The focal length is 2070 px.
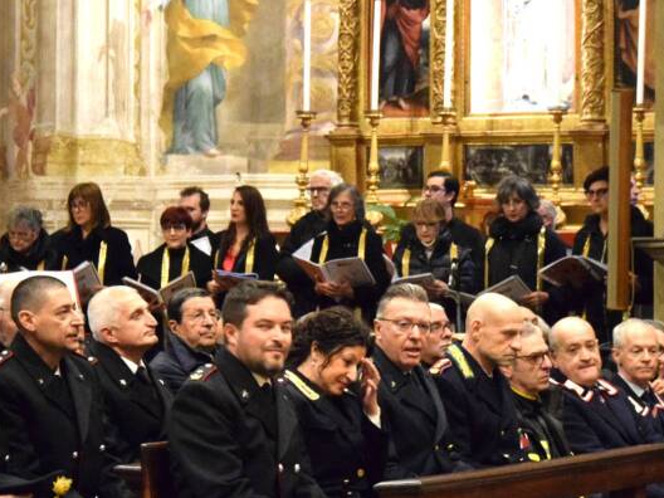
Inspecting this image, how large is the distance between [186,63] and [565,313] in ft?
22.1

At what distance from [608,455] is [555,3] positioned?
30.2 ft

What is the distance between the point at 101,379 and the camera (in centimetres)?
779

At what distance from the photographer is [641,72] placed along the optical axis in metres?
13.1

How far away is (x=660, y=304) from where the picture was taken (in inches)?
424

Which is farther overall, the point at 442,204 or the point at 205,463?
the point at 442,204

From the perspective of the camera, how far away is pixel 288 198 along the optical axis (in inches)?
661

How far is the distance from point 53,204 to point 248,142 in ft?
5.46

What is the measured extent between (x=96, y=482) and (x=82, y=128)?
990cm

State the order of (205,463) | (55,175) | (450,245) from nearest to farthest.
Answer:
(205,463)
(450,245)
(55,175)

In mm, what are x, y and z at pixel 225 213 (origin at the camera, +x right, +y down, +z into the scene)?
(-862, -291, 16832)

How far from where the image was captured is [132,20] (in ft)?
56.1

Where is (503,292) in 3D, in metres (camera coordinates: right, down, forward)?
(0.81, 0.20, 9.75)

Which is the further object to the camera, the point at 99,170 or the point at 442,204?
the point at 99,170

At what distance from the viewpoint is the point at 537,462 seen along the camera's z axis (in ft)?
23.0

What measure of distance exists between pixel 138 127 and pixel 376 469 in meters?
10.4

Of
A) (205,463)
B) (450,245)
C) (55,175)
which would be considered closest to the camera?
(205,463)

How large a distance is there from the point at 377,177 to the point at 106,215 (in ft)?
12.0

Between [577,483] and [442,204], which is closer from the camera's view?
[577,483]

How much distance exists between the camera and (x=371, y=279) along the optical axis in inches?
425

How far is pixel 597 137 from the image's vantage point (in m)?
15.5

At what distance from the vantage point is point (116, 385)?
780 centimetres

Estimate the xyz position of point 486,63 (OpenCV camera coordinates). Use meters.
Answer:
(1.21, -1.46, 16.25)
